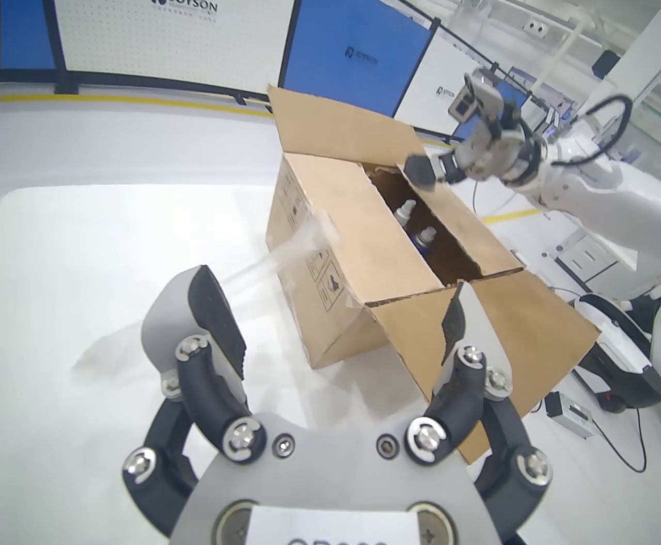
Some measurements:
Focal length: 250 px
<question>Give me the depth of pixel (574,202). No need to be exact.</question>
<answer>0.32 meters</answer>
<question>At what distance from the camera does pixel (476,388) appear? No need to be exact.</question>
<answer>0.07 meters</answer>
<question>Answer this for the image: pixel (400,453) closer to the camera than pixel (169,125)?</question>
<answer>yes</answer>
